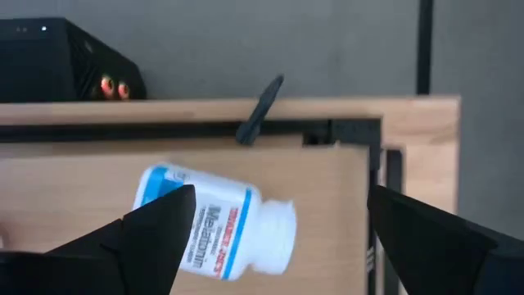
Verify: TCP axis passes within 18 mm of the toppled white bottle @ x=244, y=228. no
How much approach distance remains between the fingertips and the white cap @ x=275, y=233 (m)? Around 0.022 m to go.
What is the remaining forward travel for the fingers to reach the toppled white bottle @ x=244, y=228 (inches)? About 0.6 in, forward only.
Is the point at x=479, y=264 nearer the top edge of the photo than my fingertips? No.
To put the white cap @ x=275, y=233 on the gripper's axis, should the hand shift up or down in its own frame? The gripper should go down.
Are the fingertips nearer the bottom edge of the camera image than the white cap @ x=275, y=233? No.
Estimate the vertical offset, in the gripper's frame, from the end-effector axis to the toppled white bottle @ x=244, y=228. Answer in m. You'd move 0.028 m down.
